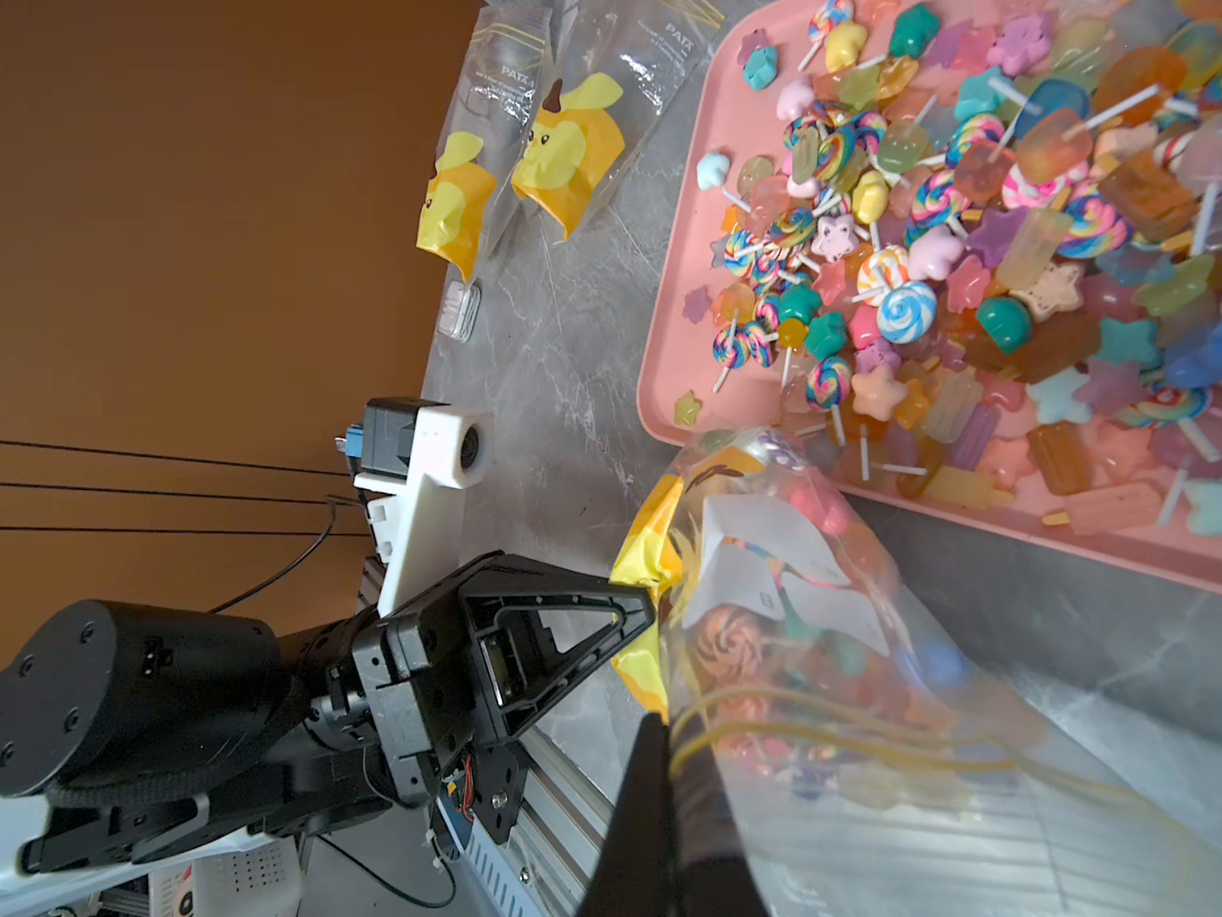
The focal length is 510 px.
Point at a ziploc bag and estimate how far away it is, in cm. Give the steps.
Location: (635, 43)
Opposite edges: (558, 68), (651, 128)
Size in pixels = sqrt((651 - 558)^2 + (128 - 68)^2) = 111 px
Physical size: about 8.1 cm
Distance = focal length * physical size / size in pixels = 510 * 8.1 / 111 = 37.2 cm
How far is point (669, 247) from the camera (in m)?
0.357
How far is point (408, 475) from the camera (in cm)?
21.8
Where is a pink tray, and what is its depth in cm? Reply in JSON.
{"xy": [736, 112], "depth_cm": 34.4}
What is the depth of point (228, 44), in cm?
48.9
